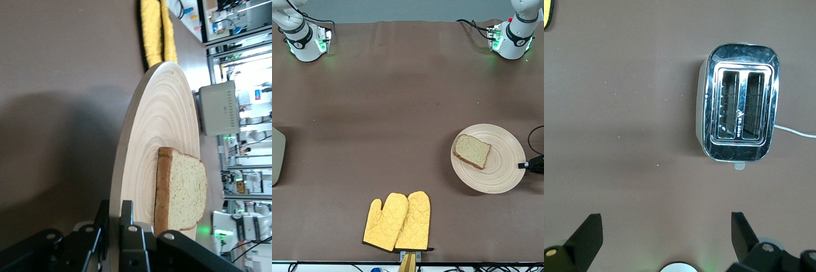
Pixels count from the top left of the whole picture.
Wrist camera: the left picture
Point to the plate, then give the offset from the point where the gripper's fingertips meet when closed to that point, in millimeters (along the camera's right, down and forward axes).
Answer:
(162, 130), offset (48, -71, 116)

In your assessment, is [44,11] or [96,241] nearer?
[96,241]

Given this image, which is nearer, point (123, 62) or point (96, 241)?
point (96, 241)

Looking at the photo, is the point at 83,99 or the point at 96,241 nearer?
the point at 96,241

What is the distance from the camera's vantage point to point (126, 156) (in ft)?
0.486

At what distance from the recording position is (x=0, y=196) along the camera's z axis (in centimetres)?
17.3

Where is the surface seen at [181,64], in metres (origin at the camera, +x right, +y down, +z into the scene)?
(0.173, -0.272, 0.840)

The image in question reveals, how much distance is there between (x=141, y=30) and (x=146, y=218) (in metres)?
0.413

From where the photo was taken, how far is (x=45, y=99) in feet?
0.743

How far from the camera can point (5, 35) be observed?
0.633ft

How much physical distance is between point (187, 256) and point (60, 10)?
286mm

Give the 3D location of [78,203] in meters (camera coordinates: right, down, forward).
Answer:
(-0.067, 0.079, 0.254)

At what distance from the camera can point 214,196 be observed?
51.35 inches

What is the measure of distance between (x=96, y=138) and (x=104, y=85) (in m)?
0.087

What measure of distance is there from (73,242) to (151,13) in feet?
1.720

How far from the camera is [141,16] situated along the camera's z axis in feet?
1.546

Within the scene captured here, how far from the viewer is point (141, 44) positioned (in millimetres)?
491

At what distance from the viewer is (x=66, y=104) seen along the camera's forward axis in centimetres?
25.3
